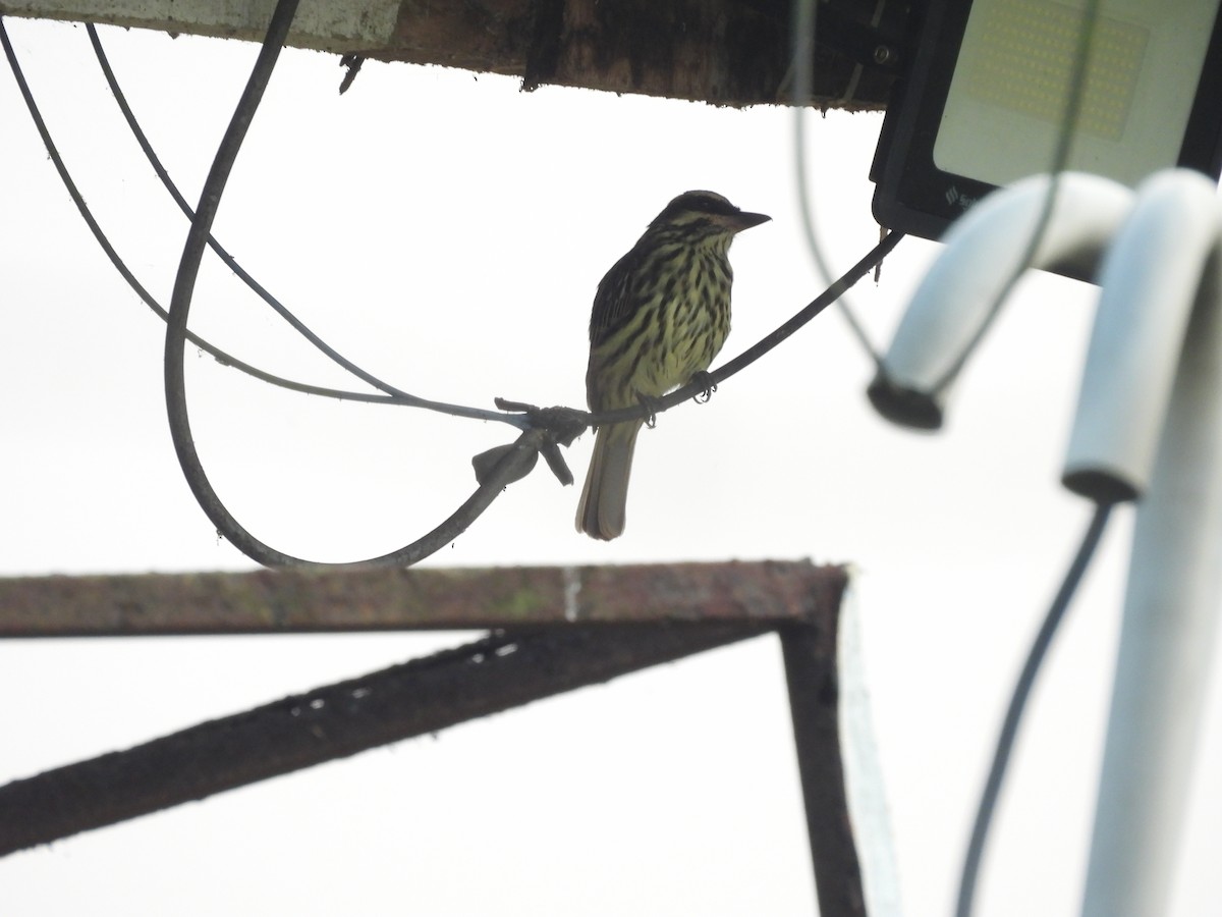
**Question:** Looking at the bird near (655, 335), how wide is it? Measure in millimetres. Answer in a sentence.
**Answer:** The estimated width of the bird near (655, 335) is 65 mm.

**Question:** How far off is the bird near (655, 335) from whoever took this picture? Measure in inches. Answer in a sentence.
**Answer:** In camera coordinates, the bird near (655, 335) has a depth of 54.7 in.

